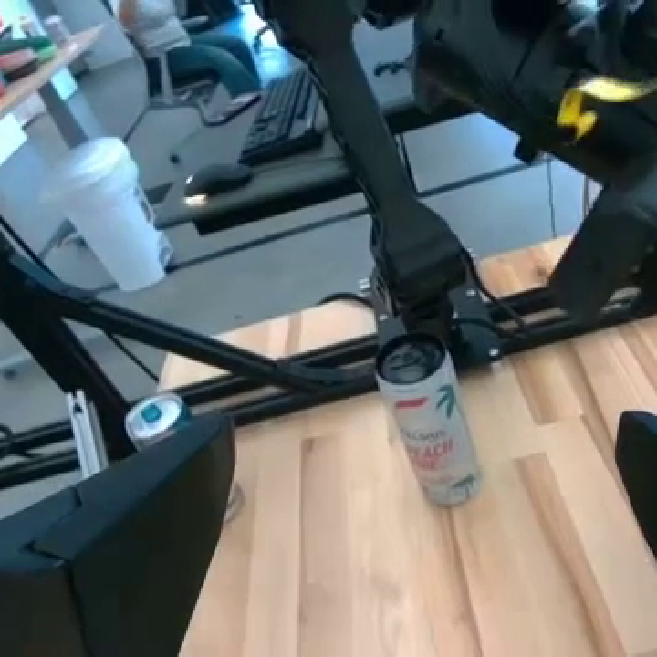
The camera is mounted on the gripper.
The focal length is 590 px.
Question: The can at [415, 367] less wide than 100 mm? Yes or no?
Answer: Yes

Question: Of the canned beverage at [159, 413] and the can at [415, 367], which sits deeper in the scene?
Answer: The canned beverage

